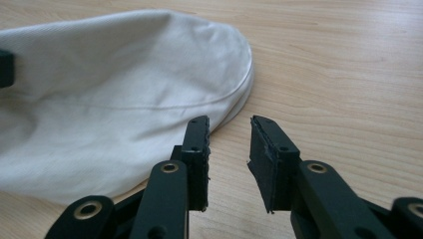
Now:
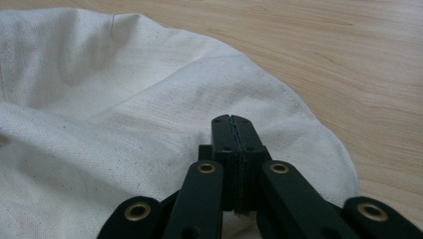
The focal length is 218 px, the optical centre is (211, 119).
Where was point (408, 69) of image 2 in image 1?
[361, 51]
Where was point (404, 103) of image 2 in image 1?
[359, 73]
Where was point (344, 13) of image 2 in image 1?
[311, 16]
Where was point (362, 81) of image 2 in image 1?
[327, 61]
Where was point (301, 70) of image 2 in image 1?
[279, 57]
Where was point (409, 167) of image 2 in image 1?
[365, 115]
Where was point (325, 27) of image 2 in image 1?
[296, 27]
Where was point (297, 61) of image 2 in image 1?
[275, 51]
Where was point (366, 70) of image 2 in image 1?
[330, 53]
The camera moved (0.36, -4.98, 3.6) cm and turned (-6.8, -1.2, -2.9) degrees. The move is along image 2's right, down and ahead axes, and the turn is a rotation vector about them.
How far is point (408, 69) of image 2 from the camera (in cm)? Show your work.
Match in image 1: (361, 51)
Lens distortion: small
Corrected for the turn = (361, 51) rotated by (6.8, 1.2, 2.9) degrees = (379, 29)
Parallax in y = 29 - 69 = -40 px
Pixels from centre = 29 - 119 = -90 px
Depth = (focal length × move down - pixels from centre × move ahead) / parallax = (218 × (-4.98) - (-90) × 3.6) / (-40) = (-1085.64 - (-324)) / (-40) = -761.64 / (-40) = 19.0 cm
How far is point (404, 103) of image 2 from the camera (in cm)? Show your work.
Match in image 1: (359, 73)
Lens distortion: small
Corrected for the turn = (359, 73) rotated by (6.8, 1.2, 2.9) degrees = (373, 52)
Parallax in y = 52 - 103 = -51 px
Pixels from centre = 52 - 119 = -67 px
Depth = (focal length × move down - pixels from centre × move ahead) / parallax = (218 × (-4.98) - (-67) × 3.6) / (-51) = (-1085.64 - (-241.2)) / (-51) = -844.44 / (-51) = 16.6 cm
